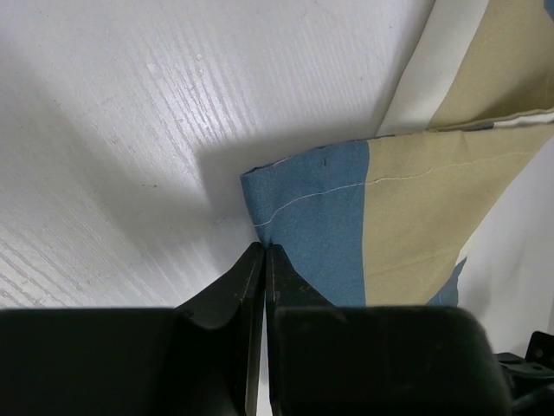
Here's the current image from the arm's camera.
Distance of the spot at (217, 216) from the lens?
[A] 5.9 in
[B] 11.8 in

A

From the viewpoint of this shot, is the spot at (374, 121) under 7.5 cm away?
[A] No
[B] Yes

A

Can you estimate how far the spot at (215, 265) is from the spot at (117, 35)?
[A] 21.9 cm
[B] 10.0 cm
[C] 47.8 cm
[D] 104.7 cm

B

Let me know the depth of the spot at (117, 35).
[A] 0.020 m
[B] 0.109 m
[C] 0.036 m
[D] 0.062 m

B

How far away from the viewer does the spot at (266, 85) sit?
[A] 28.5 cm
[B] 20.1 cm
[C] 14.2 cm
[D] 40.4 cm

C

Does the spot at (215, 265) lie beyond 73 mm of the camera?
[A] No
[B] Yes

B

